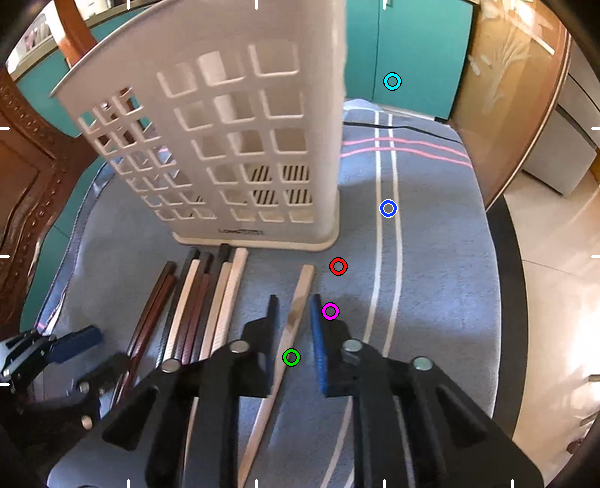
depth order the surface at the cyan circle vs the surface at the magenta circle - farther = surface at the cyan circle
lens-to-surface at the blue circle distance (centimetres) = 15.9
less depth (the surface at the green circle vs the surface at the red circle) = surface at the green circle
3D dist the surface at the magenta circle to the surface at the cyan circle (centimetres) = 117.2
